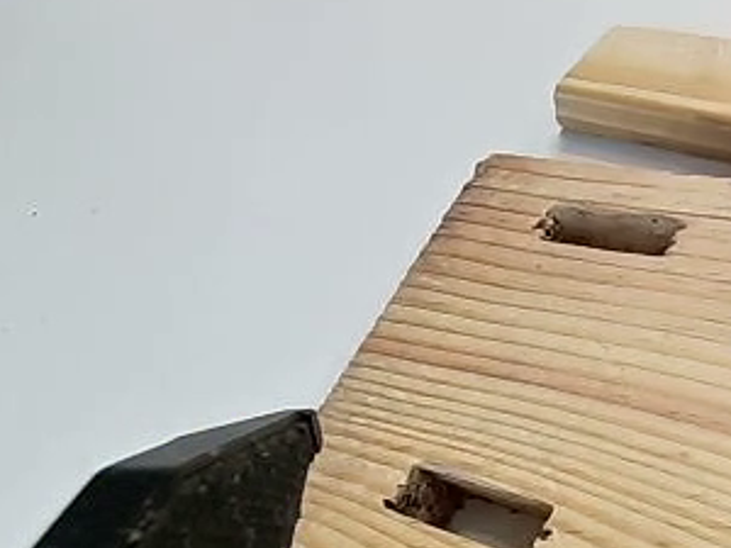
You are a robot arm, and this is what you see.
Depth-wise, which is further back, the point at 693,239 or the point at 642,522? The point at 693,239
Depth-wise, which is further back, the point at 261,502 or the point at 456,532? The point at 456,532
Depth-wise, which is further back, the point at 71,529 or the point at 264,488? The point at 264,488
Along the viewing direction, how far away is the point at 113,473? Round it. 0.07 meters
